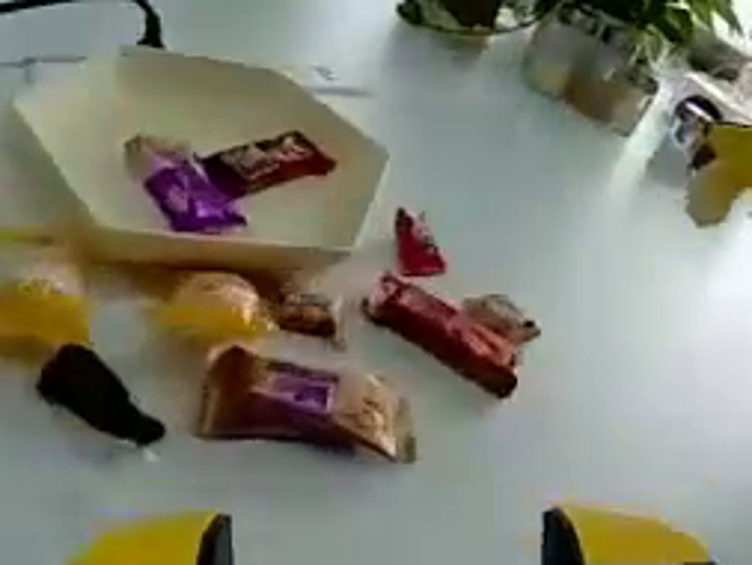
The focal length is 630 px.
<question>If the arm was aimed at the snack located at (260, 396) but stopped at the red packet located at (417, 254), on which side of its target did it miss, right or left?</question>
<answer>right</answer>
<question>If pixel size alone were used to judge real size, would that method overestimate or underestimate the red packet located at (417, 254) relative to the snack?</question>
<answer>underestimate</answer>
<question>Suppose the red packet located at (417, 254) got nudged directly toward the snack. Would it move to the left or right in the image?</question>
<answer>left</answer>
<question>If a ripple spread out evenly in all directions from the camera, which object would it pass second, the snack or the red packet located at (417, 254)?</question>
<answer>the red packet</answer>
